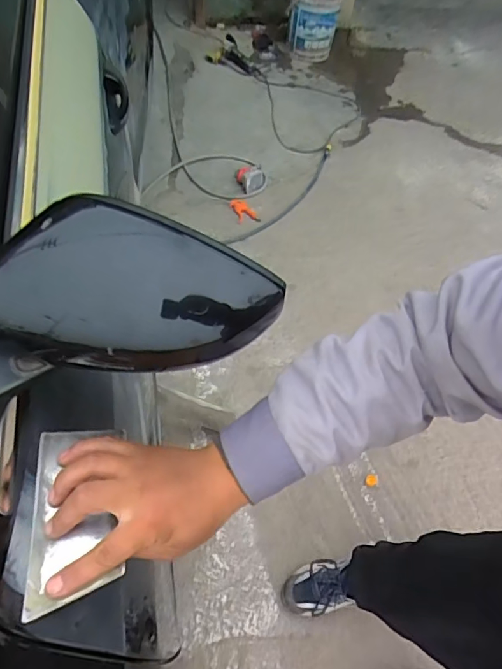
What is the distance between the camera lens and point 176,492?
0.38 meters

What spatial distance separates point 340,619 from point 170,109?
7.553 ft

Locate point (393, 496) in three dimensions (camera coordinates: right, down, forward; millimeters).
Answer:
(394, 447, 1285)

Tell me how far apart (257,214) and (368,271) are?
0.51 metres

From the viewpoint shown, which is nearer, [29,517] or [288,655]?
[29,517]

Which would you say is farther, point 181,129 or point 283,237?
point 181,129

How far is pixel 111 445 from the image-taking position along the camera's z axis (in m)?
0.40

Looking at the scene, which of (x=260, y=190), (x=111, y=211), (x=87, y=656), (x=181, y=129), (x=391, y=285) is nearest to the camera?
(x=111, y=211)

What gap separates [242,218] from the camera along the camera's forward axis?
1.85 m

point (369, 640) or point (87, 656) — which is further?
point (369, 640)

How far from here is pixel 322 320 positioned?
1619 millimetres

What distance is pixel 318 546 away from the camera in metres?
1.21

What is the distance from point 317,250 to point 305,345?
0.46 meters

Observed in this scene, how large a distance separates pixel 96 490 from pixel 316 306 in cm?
136.5

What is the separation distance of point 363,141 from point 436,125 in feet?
1.36

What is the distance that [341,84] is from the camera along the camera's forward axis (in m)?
2.35

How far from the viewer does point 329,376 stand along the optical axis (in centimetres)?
39.6

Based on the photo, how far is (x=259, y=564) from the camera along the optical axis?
117.2 cm

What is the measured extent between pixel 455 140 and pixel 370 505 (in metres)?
1.83

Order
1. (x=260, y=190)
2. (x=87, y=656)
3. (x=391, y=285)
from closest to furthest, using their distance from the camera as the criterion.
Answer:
(x=87, y=656) < (x=391, y=285) < (x=260, y=190)

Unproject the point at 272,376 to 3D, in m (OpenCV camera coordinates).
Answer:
(0.072, 0.136, 1.513)

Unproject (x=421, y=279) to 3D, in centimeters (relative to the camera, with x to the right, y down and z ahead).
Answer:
(64.4, -20.8, 175.6)

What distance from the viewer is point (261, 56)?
2494mm
